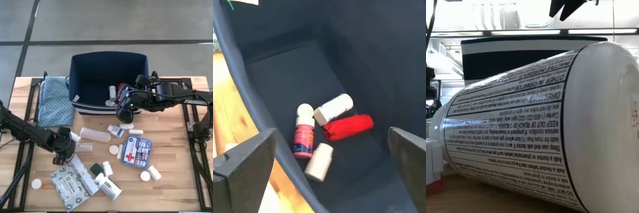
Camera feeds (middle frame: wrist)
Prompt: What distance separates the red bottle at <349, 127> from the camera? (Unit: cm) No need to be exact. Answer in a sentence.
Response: The camera is separated from the red bottle at <349, 127> by 41 cm.

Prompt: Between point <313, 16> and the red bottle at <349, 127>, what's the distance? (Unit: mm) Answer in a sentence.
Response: A string stretched from point <313, 16> to the red bottle at <349, 127> would measure 252 mm.

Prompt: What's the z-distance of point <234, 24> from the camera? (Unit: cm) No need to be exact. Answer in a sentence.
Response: In this image, the depth of point <234, 24> is roughly 32 cm.

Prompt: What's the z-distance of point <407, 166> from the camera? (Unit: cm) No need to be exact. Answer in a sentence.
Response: Along the camera's viewing axis, point <407, 166> is 9 cm out.

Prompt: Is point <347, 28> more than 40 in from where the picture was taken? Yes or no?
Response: no

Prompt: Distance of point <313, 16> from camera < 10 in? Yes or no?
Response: no

